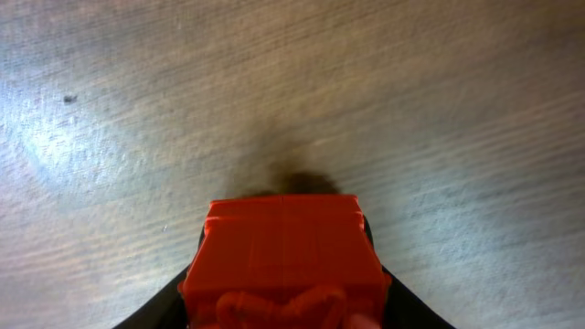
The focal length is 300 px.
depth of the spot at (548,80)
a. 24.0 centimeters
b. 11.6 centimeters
b
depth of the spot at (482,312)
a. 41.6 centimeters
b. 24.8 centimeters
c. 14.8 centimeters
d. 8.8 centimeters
c
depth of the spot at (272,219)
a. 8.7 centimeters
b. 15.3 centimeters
a
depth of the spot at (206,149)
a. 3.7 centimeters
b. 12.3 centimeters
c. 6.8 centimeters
b
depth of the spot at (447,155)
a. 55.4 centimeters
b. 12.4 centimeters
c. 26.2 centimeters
b
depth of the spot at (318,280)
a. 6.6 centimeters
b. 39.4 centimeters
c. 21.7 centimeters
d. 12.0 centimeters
a
